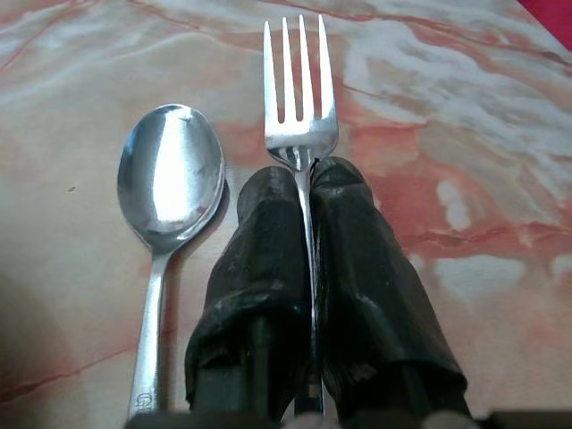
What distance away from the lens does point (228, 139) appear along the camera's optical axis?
15.6 cm

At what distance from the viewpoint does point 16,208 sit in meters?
0.135

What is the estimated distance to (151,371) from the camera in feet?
0.326

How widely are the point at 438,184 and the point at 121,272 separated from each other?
0.416 ft

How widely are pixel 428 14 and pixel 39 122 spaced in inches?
9.10

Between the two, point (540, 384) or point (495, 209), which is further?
point (495, 209)

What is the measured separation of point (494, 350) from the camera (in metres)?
0.114

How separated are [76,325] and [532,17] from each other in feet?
0.999

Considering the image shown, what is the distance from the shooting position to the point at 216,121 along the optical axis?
0.537ft

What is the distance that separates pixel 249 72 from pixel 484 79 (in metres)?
0.127

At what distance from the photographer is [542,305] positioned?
12.3 centimetres

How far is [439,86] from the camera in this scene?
19.0 cm

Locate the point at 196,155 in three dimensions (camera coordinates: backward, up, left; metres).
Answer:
(-0.131, 0.020, 0.033)

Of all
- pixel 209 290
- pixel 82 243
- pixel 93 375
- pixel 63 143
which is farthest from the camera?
pixel 63 143

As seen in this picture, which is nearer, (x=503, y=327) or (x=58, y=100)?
(x=503, y=327)

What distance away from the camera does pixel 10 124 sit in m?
0.162

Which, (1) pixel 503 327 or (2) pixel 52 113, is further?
(2) pixel 52 113

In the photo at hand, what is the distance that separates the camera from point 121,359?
4.17 inches

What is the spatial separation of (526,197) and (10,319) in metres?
0.193

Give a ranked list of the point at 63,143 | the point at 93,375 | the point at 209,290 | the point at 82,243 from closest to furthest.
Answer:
the point at 209,290 → the point at 93,375 → the point at 82,243 → the point at 63,143

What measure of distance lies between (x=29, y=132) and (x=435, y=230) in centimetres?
17.7

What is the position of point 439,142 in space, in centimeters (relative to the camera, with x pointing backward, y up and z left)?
(-16.6, 3.1, -7.0)

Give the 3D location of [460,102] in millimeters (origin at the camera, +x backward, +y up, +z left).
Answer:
(-184, 55, -89)
